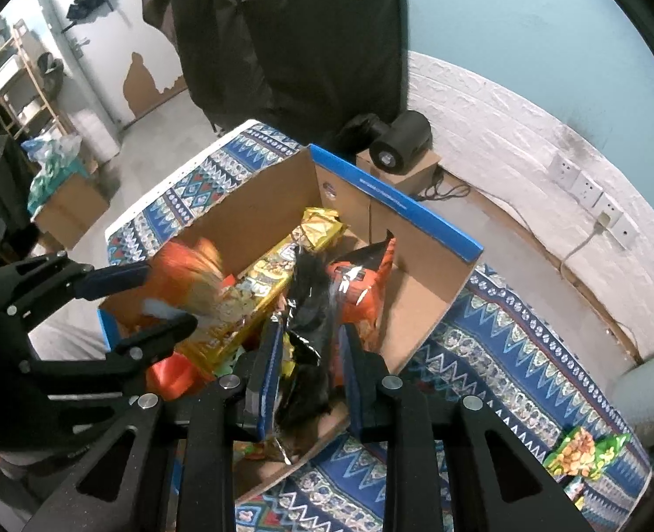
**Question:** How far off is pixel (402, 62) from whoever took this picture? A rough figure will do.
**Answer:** Around 25 inches

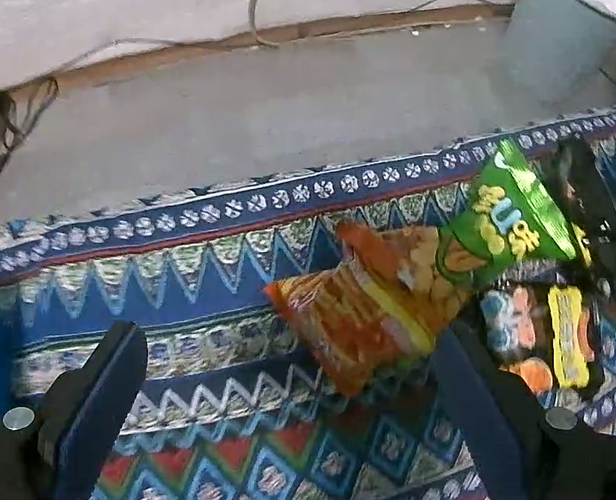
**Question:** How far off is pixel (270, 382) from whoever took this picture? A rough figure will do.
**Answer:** Around 10 inches

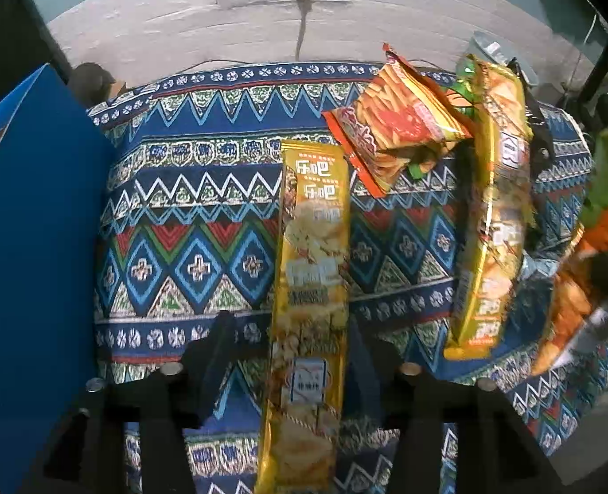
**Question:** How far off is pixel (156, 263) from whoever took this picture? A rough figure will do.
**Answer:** Around 6 inches

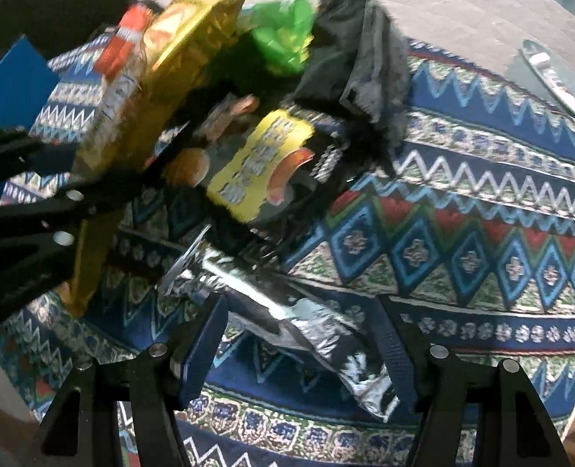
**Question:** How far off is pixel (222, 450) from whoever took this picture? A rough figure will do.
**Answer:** Around 4 inches

